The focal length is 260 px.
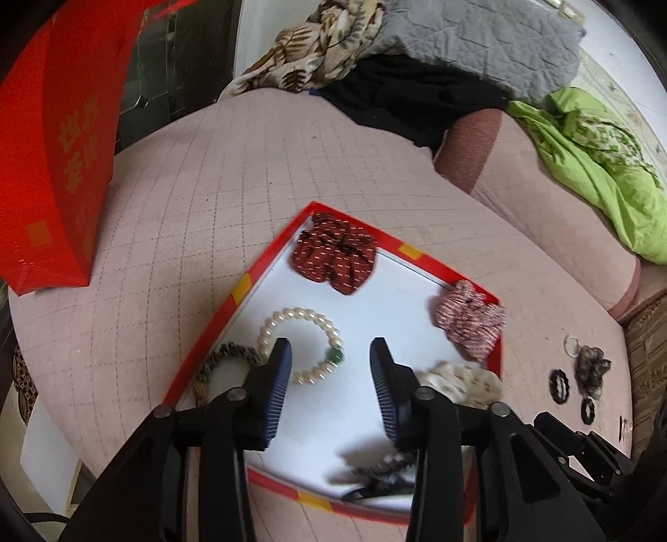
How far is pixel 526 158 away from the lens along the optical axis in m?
0.406

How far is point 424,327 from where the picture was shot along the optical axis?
251mm

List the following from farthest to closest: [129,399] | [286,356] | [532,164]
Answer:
1. [532,164]
2. [129,399]
3. [286,356]

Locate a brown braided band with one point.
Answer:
(225, 363)

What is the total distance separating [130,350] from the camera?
6.63 inches

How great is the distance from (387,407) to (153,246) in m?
0.280

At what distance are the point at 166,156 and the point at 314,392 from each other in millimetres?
427

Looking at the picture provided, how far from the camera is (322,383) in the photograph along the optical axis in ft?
0.642

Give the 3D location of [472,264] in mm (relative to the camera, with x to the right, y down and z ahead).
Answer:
(210, -21, 341)

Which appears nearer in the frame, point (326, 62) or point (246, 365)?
point (246, 365)

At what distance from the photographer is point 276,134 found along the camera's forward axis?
0.419 m

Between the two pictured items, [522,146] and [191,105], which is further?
[191,105]

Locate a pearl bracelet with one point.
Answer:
(302, 344)

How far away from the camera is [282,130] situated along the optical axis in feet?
1.413

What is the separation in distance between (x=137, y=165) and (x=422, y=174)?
20.94 inches

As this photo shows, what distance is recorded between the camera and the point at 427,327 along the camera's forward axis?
251 mm

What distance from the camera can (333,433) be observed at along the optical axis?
0.174 m

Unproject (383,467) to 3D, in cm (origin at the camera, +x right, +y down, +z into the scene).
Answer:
(3.5, 12.9, 13.7)

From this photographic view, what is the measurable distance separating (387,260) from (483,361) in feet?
0.539
